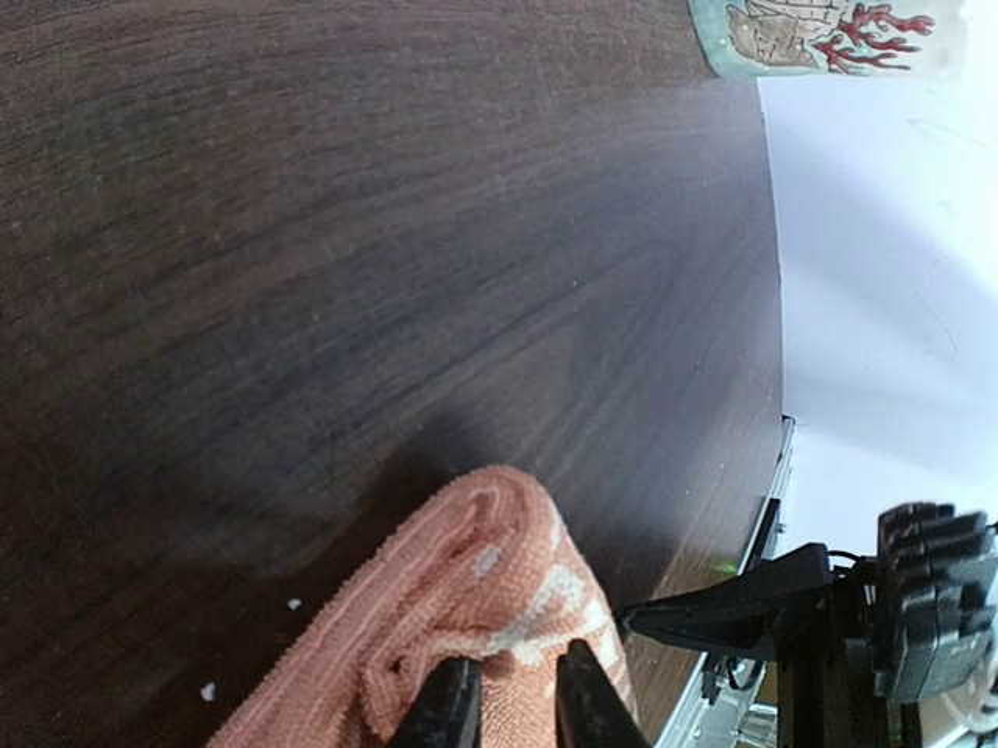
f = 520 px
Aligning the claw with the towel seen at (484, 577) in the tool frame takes 0.6 cm to the left and 2.4 cm up.
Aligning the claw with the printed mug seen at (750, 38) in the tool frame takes 11.4 cm to the right and 16.2 cm up.
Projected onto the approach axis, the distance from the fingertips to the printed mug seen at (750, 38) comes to 19.1 cm.
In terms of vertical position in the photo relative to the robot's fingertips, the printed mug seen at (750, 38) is further up.
